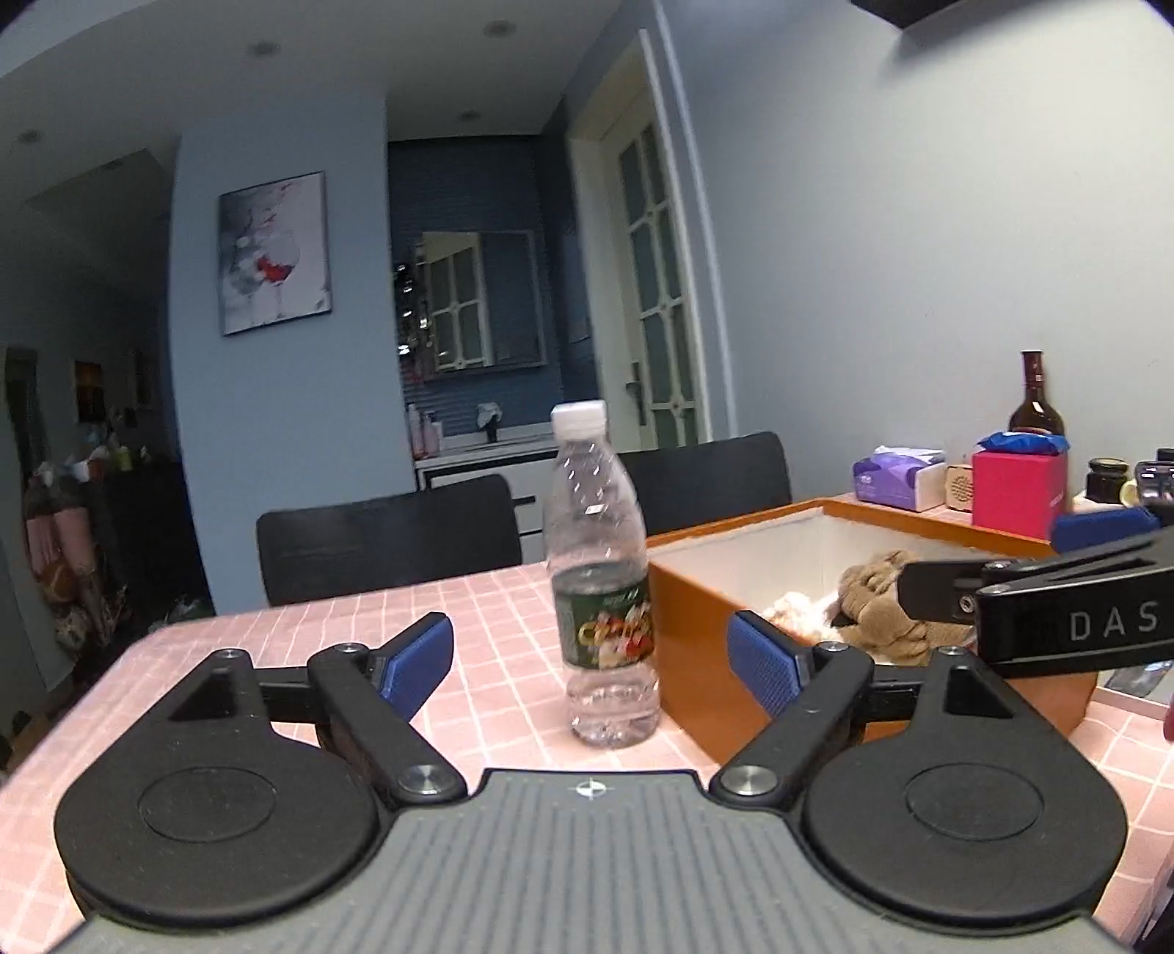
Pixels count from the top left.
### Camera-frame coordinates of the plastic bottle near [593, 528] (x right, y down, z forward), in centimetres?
[0.1, 2.2, 31.8]

